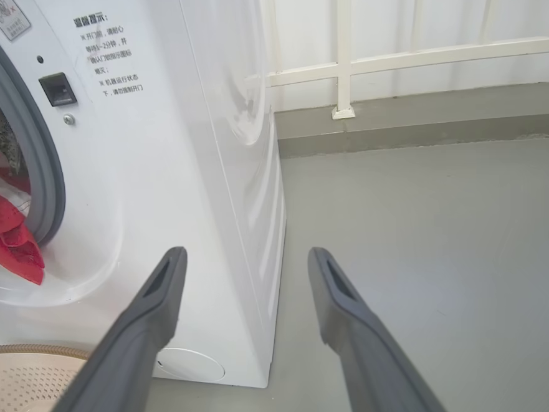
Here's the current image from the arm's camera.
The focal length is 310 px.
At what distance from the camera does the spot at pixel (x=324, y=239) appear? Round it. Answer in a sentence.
The camera is separated from the spot at pixel (x=324, y=239) by 0.69 metres.
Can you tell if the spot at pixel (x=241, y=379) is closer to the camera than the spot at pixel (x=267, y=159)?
Yes
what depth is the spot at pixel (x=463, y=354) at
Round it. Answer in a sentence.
The spot at pixel (x=463, y=354) lies at roughly 0.46 metres from the camera.
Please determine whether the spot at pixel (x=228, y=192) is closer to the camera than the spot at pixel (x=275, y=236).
Yes
